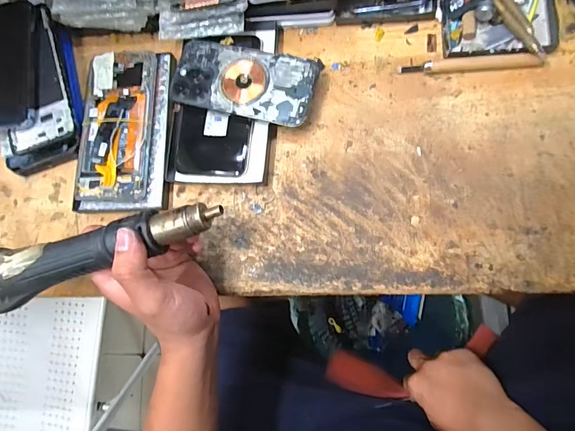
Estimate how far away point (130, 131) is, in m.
0.393
